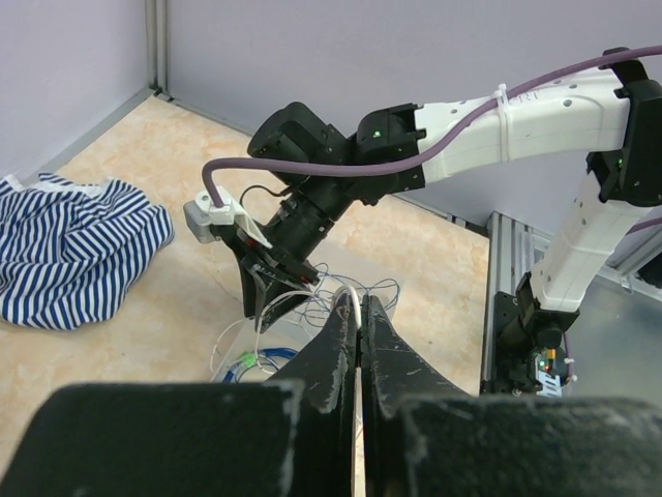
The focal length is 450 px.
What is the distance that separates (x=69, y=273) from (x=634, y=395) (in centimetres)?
84.8

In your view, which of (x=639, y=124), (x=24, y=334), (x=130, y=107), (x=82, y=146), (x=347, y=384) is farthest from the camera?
(x=130, y=107)

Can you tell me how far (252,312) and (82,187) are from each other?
33.1 centimetres

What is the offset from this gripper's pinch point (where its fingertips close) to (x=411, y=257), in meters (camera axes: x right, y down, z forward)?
(0.130, -0.004, 0.620)

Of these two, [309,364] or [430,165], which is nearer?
[309,364]

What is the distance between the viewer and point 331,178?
0.45 metres

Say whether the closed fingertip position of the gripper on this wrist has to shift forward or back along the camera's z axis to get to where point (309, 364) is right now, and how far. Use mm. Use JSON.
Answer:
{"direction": "back", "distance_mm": 61}

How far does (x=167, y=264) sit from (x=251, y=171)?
24.2cm

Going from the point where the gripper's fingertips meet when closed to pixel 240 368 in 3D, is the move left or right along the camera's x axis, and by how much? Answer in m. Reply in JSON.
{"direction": "left", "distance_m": 0.120}

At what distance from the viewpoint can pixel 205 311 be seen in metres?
0.61

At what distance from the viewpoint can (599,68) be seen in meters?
0.39

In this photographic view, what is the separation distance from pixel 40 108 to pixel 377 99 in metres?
0.53

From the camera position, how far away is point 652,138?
0.37 meters

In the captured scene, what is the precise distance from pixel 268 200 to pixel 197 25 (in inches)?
13.97

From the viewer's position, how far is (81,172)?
0.70m

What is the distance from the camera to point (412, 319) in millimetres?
687

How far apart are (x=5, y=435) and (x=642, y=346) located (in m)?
0.94

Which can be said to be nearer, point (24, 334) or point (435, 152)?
point (435, 152)

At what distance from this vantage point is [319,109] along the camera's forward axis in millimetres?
866

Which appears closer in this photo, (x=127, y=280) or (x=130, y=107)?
(x=127, y=280)

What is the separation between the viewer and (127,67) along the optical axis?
2.696ft

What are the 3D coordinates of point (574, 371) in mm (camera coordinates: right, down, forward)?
(396, 199, 697)

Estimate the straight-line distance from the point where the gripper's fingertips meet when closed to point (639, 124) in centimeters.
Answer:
35.3

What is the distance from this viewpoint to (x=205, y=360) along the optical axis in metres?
0.56

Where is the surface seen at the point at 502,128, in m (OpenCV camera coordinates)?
(0.151, -0.105, 0.384)

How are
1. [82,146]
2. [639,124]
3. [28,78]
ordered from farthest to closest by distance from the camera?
1. [82,146]
2. [28,78]
3. [639,124]

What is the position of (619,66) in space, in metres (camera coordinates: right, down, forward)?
(0.262, -0.165, 0.386)
